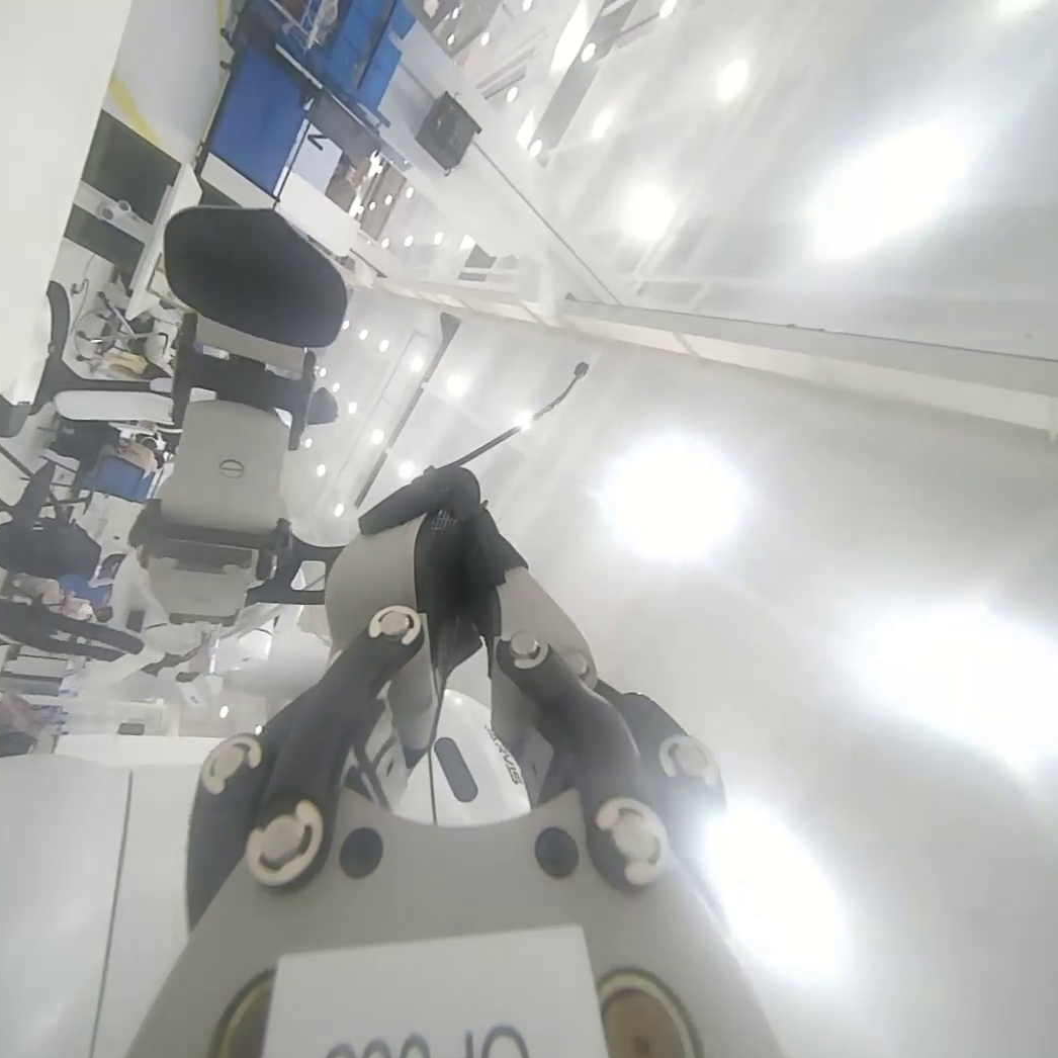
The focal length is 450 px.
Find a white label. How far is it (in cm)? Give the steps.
Pixel: (515, 999)
Edges: (273, 997), (596, 997)
Size in pixels = 596 - 273 = 323 px
Physical size ~ 3.4 cm
Depth = focal length * physical size / size in pixels = 450 * 3.4 / 323 = 4.7 cm
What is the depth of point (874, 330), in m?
3.528
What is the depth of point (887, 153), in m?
3.606
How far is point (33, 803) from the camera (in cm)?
29.5
